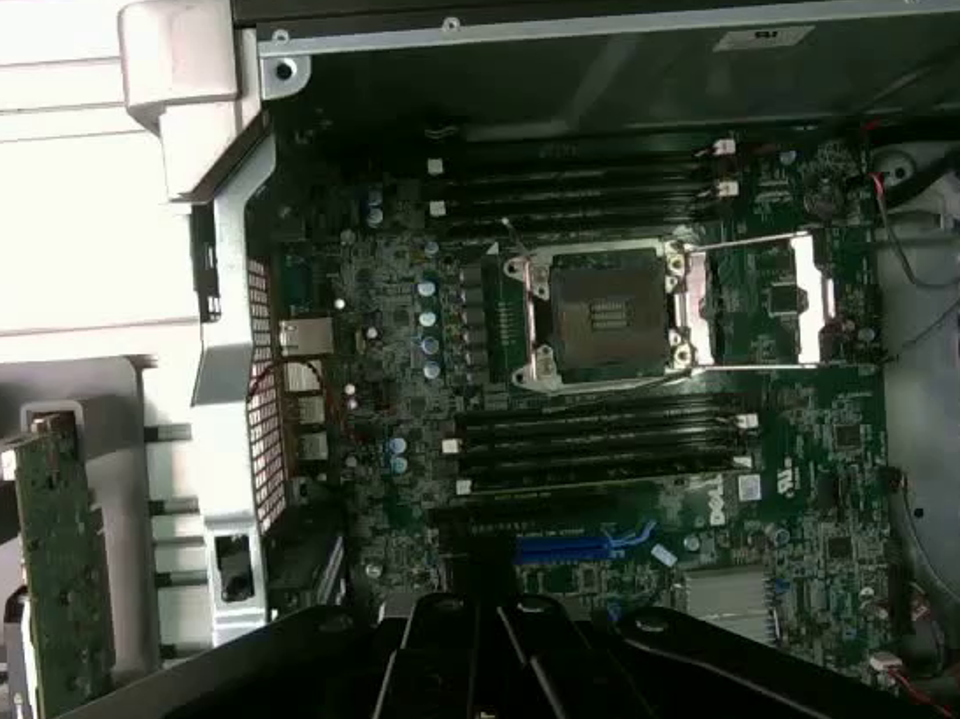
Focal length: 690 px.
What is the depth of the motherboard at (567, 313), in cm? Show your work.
Real span ≈ 23.9 cm
Edge pixels: (565, 141), (573, 606)
Apparent span = √((573 − 565)² + (606 − 141)²) = 465 px
Depth = focal length × real span / apparent span = 690 × 23.9 / 465 = 35.5 cm
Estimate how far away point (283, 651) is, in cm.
9.3
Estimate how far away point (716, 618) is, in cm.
35.5
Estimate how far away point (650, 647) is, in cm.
9.6
